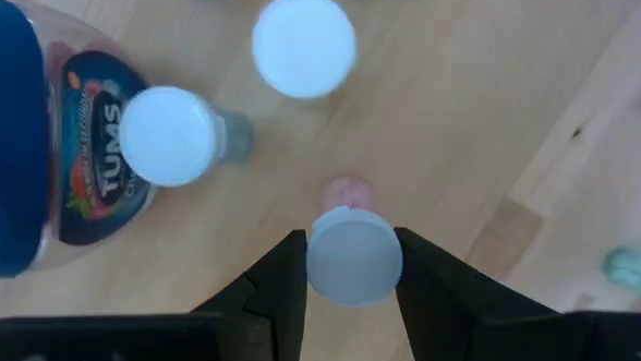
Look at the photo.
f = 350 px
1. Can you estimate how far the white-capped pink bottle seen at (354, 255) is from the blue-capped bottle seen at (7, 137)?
about 84 millimeters
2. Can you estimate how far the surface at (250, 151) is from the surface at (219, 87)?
about 30 millimeters
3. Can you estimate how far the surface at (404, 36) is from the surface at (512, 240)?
about 134 millimeters
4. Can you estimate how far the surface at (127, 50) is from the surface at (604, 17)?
about 200 millimeters
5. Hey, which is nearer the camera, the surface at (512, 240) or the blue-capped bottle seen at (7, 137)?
the blue-capped bottle seen at (7, 137)
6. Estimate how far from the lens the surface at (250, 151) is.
about 154 millimeters
